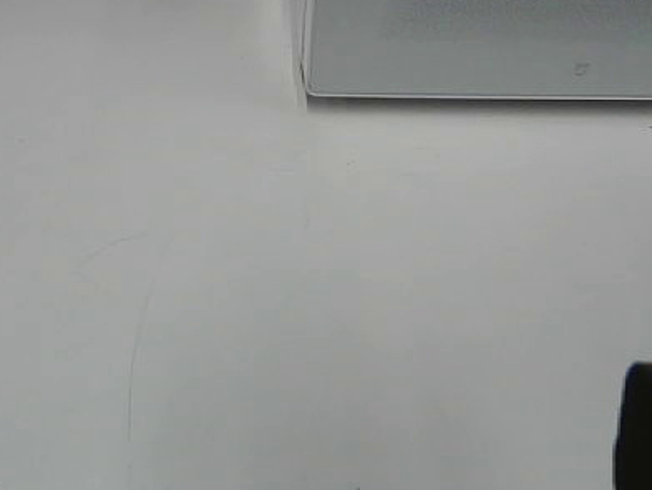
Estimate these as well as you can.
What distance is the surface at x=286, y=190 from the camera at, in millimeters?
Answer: around 499 mm
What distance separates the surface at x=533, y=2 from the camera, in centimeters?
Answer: around 48.9 cm
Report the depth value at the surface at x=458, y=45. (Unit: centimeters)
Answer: around 50.7 cm
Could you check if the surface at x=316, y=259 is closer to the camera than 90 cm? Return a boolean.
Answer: true
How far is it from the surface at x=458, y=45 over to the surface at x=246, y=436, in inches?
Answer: around 10.6 in
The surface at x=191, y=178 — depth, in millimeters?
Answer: around 502 mm
